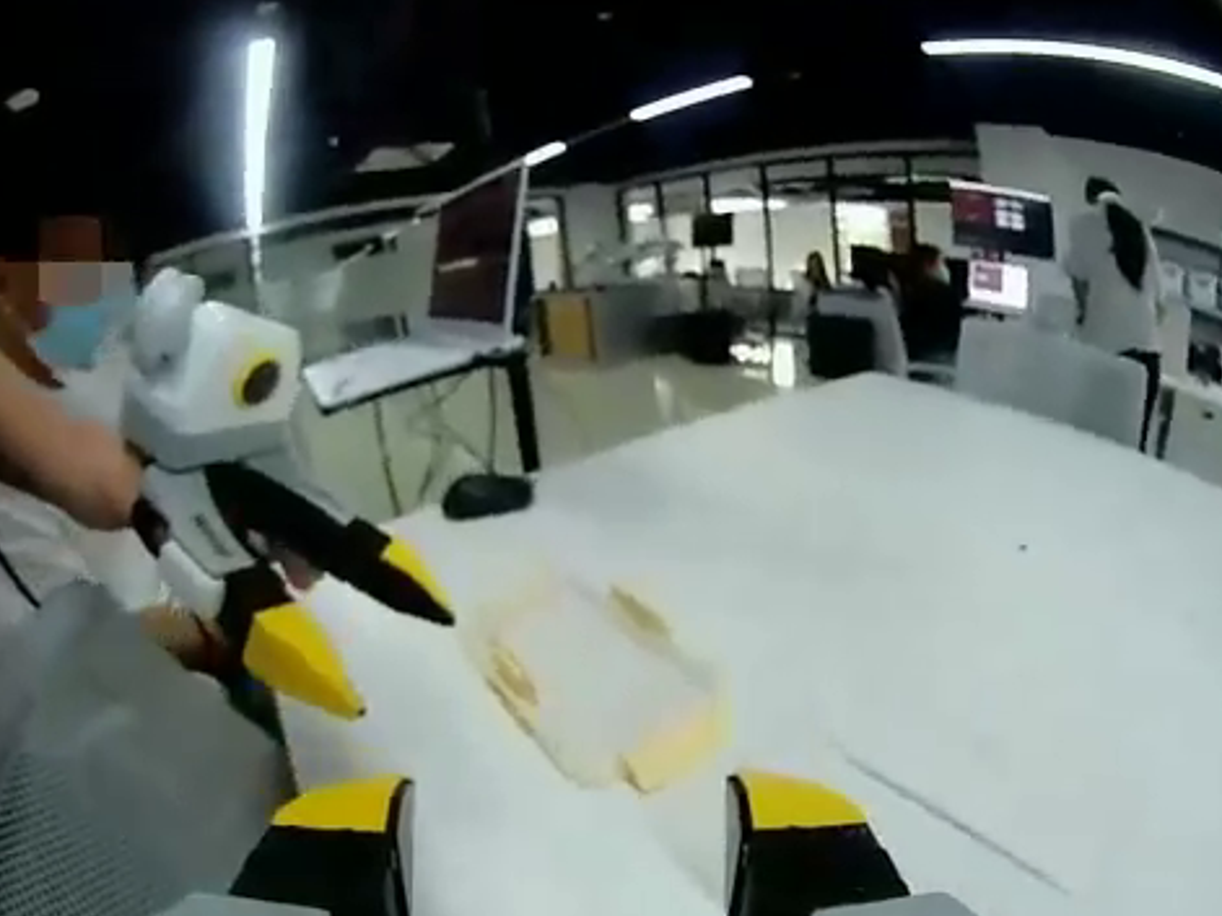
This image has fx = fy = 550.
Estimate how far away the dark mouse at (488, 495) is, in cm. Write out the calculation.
Physical size: about 9.3 cm
Endpoints: (444, 495), (533, 495)
Size in the image = 533 - 444 = 89 px
Distance = focal length * physical size / size in the image = 550 * 9.3 / 89 = 57.5 cm
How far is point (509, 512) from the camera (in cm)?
57.1
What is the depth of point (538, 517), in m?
0.555
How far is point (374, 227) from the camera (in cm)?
488.2
